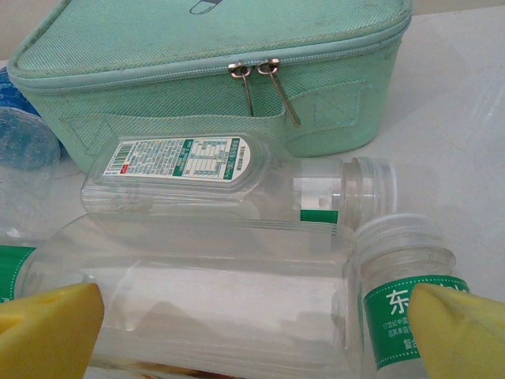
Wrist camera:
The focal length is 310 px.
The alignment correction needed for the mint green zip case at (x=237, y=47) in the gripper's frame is 1.0 cm to the left and 6.5 cm up.
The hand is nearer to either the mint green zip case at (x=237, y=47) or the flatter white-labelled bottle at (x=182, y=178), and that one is the flatter white-labelled bottle.
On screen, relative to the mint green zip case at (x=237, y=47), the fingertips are lower.
